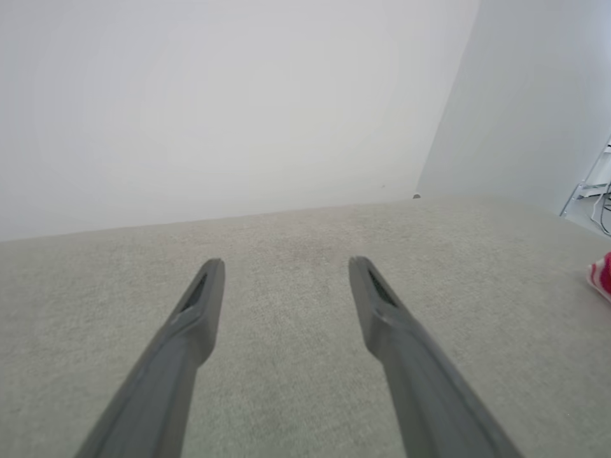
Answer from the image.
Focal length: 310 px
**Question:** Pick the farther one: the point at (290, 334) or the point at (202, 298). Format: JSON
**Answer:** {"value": "point at (290, 334)"}

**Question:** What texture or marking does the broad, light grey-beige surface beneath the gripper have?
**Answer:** It has a fine, speckled texture.

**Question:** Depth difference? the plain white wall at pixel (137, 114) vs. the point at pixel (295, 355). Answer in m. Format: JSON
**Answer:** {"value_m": 0.193}

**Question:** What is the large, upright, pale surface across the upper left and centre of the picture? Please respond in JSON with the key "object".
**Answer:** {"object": "wall"}

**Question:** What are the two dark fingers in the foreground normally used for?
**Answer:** Gripping and holding objects

